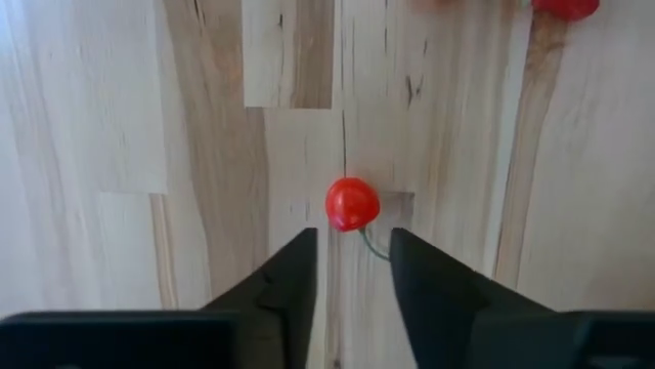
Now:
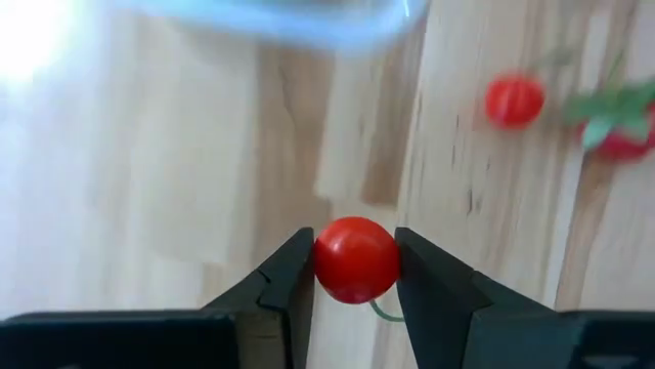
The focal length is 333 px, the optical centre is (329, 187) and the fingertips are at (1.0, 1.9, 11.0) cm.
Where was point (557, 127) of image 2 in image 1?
out of view
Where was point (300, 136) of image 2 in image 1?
[216, 39]
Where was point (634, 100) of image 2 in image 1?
out of view
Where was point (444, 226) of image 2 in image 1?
[385, 118]
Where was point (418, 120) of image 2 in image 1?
[341, 5]
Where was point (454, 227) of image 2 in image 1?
[395, 118]
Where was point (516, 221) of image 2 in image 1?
[461, 104]
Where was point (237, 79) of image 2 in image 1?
out of view
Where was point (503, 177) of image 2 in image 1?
[442, 57]
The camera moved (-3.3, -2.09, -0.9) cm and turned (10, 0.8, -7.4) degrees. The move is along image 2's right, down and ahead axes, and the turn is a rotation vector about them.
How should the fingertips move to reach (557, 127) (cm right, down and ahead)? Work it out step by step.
Same point in image 1: out of view, so can't triangulate
Depth by eye ≈ 16.3 cm
Right of the camera ≈ 11.3 cm
Down from the camera ≈ -3.0 cm
From the fingertips = (right, down, depth) - fingertips = (11.3, -3.0, 16.3) - (1.0, 1.9, 11.0) = (10.3, -4.9, 5.3) cm
Between the fingers? no
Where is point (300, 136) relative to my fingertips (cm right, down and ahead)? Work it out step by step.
Same point in image 1: (216, 39)
Lens distortion: small
With the camera's turn undone = (216, 39) rotated by (-10, -0.8, 7.4) degrees = (233, 91)
Disparity in x = 233 - 300 = -67 px
Pixels from centre = 233 - 329 = -96 px
Depth = (focal length * move right - pixels from centre * move ahead) / disparity = (333 * (-3.3) - (-96) * (-0.9)) / (-67) = (-1098.9 - 86.4) / (-67) = -1185.3 / (-67) = 17.7 cm
Right of the camera = (x - centre x) * depth / focal length = (300 - 329) * 17.7 / 333 = -1.5 cm
Down from the camera = (y - centre y) * depth / focal length = (136 - 187) * 17.7 / 333 = -2.7 cm
From the fingertips = (right, down, depth) - fingertips = (-1.5, -2.7, 17.7) - (1.0, 1.9, 11.0) = (-2.5, -4.6, 6.7) cm
Between the fingers? no
